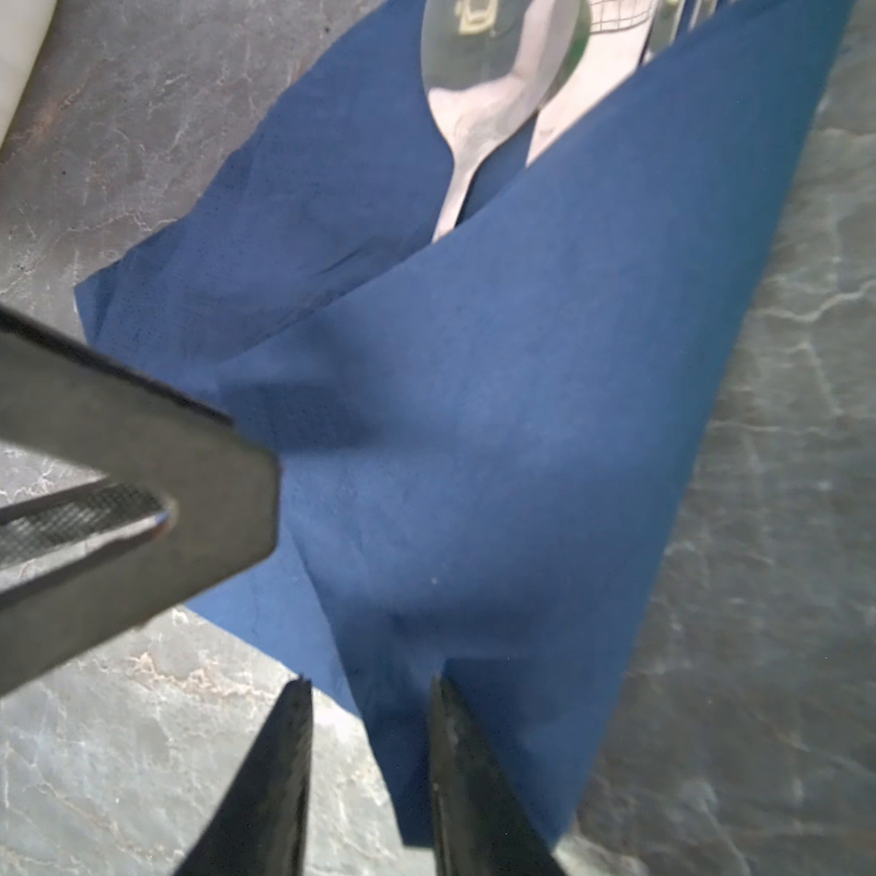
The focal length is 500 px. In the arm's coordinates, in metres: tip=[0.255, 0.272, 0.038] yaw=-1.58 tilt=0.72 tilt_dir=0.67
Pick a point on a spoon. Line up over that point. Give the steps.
Spoon: at (494, 44)
Where the gripper would land: (403, 669)
Offset right in the image ≈ 0.024 m
Offset up in the image ≈ 0.129 m
Image right, in the arm's axes = (cos(yaw), sin(yaw)) = (cos(-1.58), sin(-1.58)) = (-0.009, -1.000)
Image up, in the arm's axes = (-sin(yaw), cos(yaw)) = (1.000, -0.009)
Move = offset right * image right + offset up * image up = 0.024 * (-0.009, -1.000) + 0.129 * (1.000, -0.009) = (0.129, -0.025) m
New position = tip + move = (0.255, 0.272) + (0.129, -0.025) = (0.384, 0.247) m
Length of the move = sqrt(0.129^2 + (-0.025)^2) = 0.131 m
Already lined up (within 0.02 m)? 0.131 >= 0.02, so no
